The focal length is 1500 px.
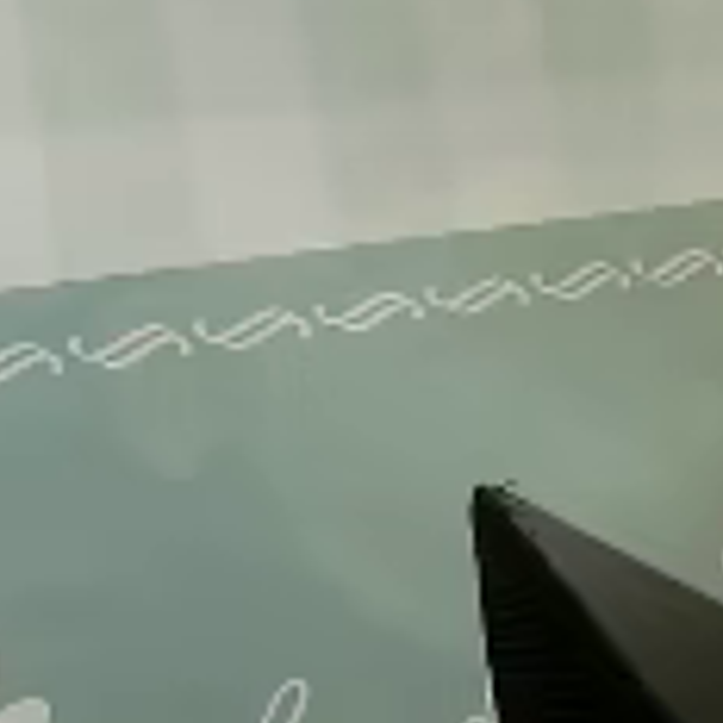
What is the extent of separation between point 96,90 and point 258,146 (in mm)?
47

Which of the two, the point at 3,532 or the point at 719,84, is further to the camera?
the point at 719,84

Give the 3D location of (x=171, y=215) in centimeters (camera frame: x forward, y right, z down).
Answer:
(39.3, -5.0, -3.9)

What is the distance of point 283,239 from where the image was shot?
407 mm

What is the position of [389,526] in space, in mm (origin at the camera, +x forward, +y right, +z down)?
(410, 7, 45)

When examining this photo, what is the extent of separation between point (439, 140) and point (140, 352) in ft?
0.362

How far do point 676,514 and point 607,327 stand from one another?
2.28 inches

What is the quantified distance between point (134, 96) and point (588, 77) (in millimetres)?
144

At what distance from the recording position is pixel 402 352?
418 mm

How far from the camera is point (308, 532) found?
399 mm

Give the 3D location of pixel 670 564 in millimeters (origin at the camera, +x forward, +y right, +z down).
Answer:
(447, 88, 58)

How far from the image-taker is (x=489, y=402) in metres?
0.428

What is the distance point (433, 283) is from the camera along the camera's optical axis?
42.5cm

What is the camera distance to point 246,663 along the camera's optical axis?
15.25 inches

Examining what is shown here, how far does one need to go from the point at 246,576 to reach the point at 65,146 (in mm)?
121

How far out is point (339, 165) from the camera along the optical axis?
0.417 m

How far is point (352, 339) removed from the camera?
0.412 metres

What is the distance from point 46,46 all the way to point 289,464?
0.127 m

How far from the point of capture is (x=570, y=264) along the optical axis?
446 millimetres
